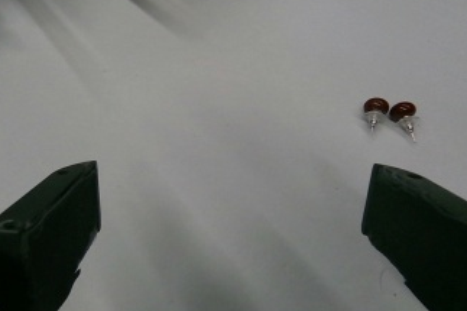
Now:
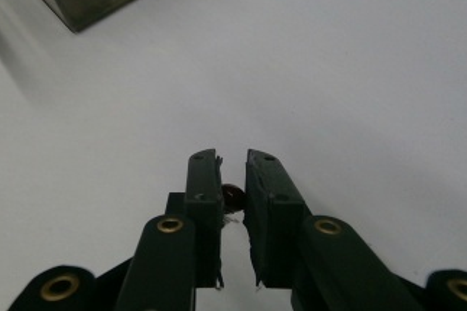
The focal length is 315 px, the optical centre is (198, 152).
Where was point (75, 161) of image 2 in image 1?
[234, 76]
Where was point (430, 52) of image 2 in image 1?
out of view
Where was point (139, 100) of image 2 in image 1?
[281, 33]
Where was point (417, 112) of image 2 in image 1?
out of view
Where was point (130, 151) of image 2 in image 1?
[285, 68]
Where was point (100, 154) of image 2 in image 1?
[256, 70]
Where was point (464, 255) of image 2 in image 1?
out of view
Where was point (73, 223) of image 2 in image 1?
[245, 120]
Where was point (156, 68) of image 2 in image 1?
[290, 11]
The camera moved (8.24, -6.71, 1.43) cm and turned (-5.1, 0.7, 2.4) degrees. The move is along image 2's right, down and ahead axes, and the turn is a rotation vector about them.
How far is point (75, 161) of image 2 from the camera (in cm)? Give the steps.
Match in image 1: (234, 76)
Lens distortion: small
With the camera's turn undone = (234, 76) rotated by (5.1, -0.7, -2.4) degrees = (227, 44)
Disparity in x = 227 - 75 = 152 px
Pixels from centre = 227 - 198 = 29 px
Depth = (focal length × move right - pixels from centre × move ahead) / disparity = (315 × 8.24 - 29 × 1.43) / 152 = (2595.6 - 41.47) / 152 = 2554.13 / 152 = 16.8 cm
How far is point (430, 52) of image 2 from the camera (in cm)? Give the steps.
Match in image 1: out of view, so can't triangulate
Depth by eye ≈ 17.5 cm
